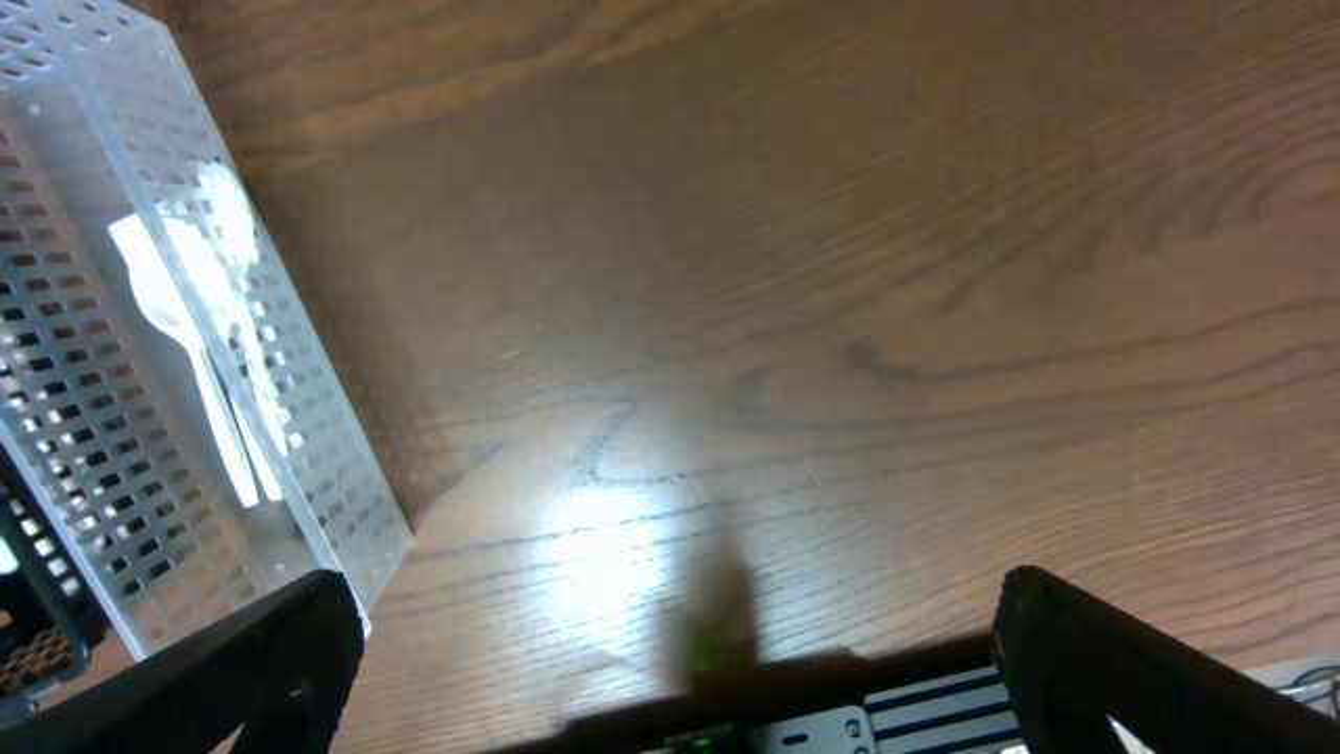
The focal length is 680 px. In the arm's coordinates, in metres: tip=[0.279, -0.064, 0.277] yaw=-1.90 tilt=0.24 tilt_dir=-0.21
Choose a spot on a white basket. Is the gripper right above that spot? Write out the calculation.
White basket: pixel (109, 135)
Going straight down, the gripper lands at: (682, 337)
Error right in the image ≈ -0.241 m
Error up in the image ≈ 0.095 m
Image right, in the arm's axes = (cos(yaw), sin(yaw)) = (cos(-1.90), sin(-1.90)) = (-0.323, -0.946)
Image up, in the arm's axes = (-sin(yaw), cos(yaw)) = (0.946, -0.323)
Move = error right × image right + error up × image up = -0.241 × (-0.323, -0.946) + 0.095 × (0.946, -0.323) = (0.168, 0.197) m
New position = tip + move = (0.279, -0.064) + (0.168, 0.197) = (0.447, 0.133) m
Distance to move = √(0.168² + 0.197²) = 0.259 m
Lined up (within 0.02 m)? 0.259 ≥ 0.02, so no
